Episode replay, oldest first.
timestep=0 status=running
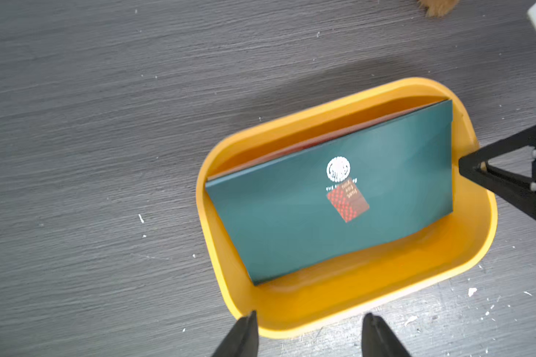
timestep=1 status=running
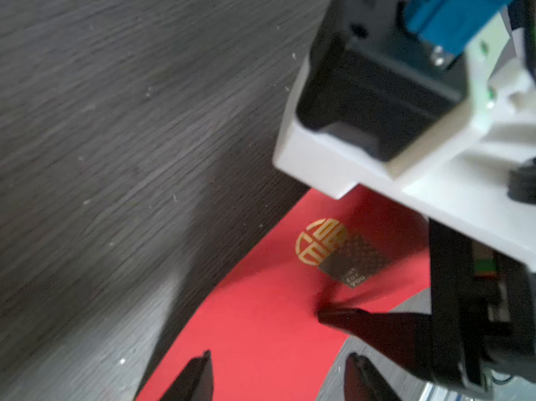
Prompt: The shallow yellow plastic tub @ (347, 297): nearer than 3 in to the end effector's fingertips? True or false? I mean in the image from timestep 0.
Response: false

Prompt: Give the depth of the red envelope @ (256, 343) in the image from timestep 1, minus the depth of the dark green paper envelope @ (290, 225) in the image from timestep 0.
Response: -2.3 in

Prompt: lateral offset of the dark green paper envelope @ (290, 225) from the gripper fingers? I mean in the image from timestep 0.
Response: 0.5 in left

